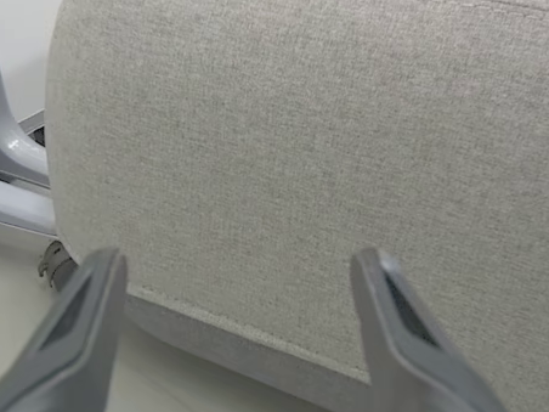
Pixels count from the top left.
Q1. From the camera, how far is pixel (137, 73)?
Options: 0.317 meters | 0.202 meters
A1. 0.317 meters

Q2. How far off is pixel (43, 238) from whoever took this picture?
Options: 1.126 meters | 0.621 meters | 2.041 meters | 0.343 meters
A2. 0.621 meters

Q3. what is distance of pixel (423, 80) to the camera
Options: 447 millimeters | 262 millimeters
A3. 262 millimeters

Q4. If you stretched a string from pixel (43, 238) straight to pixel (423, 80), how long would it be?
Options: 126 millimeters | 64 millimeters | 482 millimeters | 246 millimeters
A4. 482 millimeters

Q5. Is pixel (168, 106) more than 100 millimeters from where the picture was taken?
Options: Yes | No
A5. Yes

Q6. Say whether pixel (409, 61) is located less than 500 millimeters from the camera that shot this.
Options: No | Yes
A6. Yes

